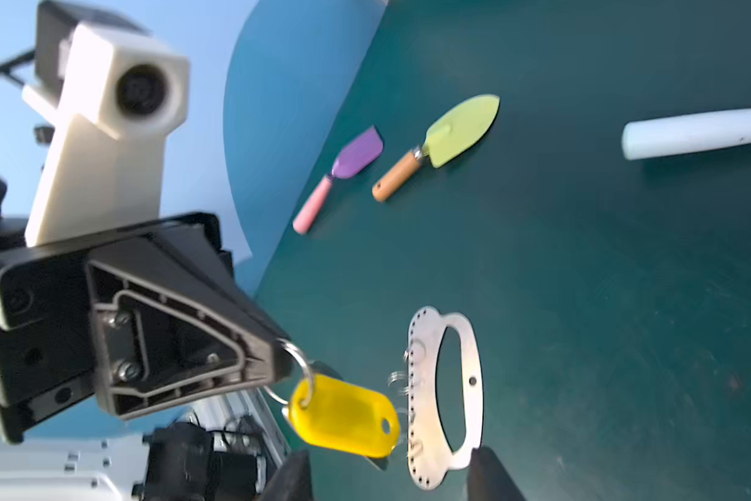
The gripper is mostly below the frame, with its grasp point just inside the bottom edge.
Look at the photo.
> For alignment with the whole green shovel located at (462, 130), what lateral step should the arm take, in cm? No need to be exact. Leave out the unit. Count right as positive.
+9
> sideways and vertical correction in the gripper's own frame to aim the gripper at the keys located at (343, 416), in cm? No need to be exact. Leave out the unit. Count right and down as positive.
[-1, +3]
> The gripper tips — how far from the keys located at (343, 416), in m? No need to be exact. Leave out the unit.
0.05
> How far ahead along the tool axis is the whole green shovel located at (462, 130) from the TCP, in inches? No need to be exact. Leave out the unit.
16
